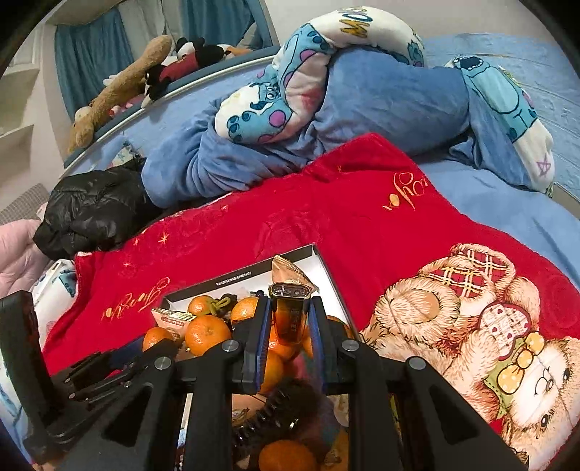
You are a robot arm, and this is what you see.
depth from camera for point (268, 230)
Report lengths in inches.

About 14.3 in.

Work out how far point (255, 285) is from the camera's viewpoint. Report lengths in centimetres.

Point (255, 285) sits about 26.0 cm away.

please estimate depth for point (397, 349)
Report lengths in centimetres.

That's 16.2 cm.

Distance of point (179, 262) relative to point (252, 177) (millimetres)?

Around 264 mm, point to point.

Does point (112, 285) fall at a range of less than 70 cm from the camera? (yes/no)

yes

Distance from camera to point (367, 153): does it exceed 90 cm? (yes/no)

no

